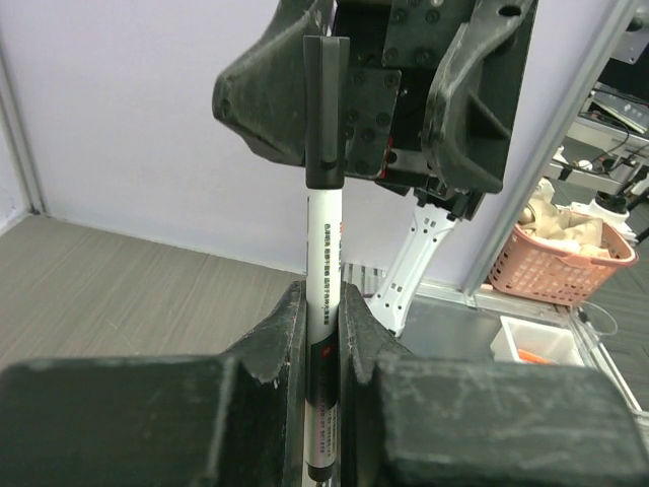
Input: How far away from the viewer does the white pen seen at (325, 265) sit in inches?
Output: approximately 4.5 in
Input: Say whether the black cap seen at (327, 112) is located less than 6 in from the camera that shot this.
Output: yes
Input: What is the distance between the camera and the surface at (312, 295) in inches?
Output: approximately 4.6 in
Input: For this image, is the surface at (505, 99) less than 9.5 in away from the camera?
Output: yes
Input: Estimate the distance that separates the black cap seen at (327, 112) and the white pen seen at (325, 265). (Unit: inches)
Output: approximately 1.6 in
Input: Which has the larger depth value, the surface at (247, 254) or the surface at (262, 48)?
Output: the surface at (247, 254)
